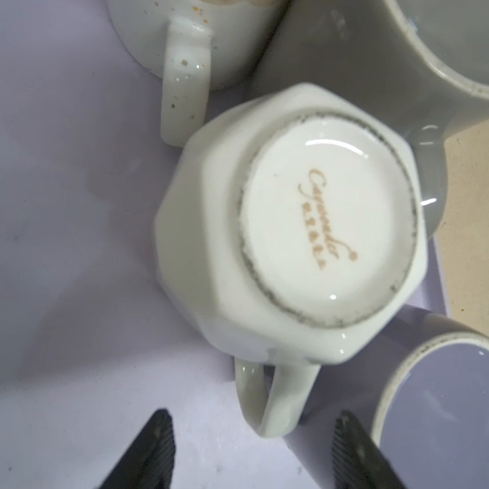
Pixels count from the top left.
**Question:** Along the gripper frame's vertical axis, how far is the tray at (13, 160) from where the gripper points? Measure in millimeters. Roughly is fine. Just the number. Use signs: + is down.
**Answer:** -48

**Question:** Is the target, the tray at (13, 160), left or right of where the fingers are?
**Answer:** left

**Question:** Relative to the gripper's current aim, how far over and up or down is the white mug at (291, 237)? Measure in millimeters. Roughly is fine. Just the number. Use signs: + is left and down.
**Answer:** (-8, -54)

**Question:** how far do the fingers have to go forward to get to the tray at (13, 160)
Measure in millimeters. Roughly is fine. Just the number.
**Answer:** 95

